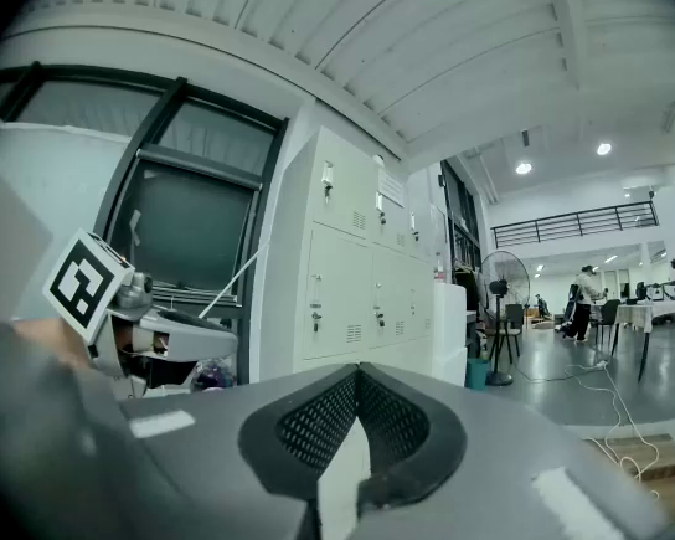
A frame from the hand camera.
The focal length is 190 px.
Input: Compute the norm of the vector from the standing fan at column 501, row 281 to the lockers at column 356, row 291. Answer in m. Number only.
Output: 1.88
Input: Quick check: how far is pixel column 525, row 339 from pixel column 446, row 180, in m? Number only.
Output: 3.91
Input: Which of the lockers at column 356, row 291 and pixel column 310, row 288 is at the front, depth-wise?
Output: pixel column 310, row 288
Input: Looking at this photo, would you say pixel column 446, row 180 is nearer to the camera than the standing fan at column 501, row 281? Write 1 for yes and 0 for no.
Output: 0
